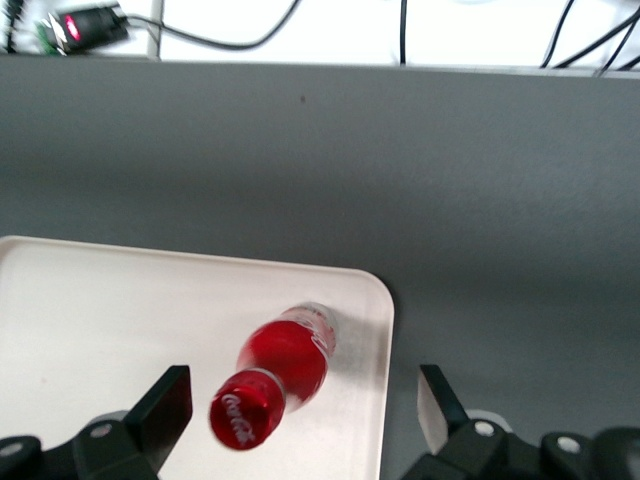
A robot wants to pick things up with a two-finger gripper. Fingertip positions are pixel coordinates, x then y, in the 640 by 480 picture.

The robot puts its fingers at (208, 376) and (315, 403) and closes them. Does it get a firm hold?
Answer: Yes

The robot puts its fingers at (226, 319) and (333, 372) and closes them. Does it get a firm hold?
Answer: No

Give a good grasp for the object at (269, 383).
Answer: [[218, 358], [302, 424]]

